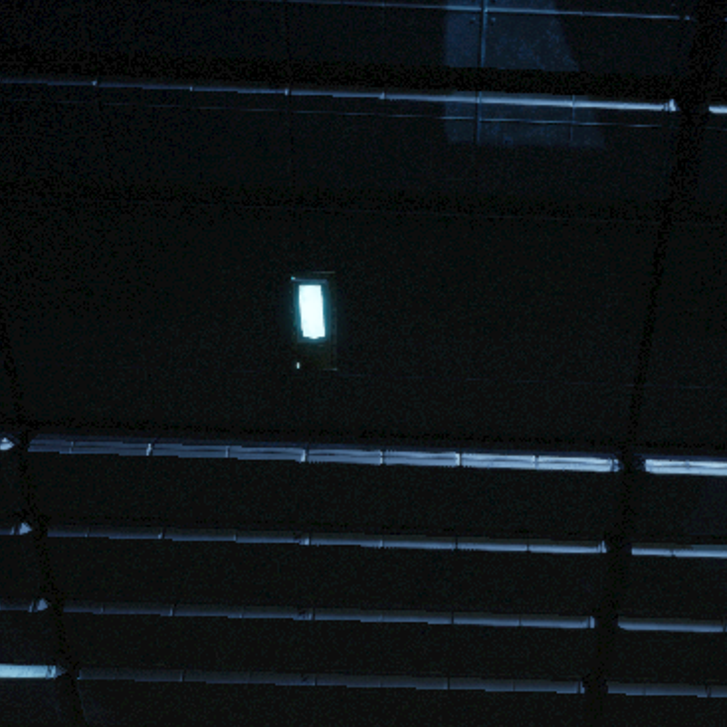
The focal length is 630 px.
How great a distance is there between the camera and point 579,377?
5.87 m

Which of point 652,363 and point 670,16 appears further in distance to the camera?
point 652,363

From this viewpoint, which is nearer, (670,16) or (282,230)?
(670,16)

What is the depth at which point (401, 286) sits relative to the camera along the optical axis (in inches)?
230

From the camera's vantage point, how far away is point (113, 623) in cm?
703

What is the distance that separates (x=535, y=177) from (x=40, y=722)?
26.4 feet

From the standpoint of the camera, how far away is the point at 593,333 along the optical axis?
574cm

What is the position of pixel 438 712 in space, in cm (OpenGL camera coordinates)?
(88, -404, -695)

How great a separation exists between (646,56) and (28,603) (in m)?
7.95

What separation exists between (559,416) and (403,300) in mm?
1899

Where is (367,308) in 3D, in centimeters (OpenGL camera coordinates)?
(7, 49, -593)

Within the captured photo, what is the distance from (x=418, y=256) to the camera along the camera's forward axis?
18.8 feet

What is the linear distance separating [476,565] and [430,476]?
3.73 feet

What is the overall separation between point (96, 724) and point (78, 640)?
1214 millimetres

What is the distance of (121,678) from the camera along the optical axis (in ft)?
23.8

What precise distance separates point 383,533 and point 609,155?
412 centimetres

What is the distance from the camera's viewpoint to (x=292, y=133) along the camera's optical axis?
538 cm

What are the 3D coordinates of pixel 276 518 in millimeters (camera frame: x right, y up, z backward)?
(-850, -1579, -6431)

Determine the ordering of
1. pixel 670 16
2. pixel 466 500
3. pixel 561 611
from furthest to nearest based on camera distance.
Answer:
pixel 561 611
pixel 466 500
pixel 670 16

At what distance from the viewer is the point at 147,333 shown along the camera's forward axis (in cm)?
625

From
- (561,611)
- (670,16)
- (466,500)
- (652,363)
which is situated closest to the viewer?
(670,16)

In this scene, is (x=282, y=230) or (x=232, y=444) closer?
(x=282, y=230)

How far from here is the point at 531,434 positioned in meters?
6.09
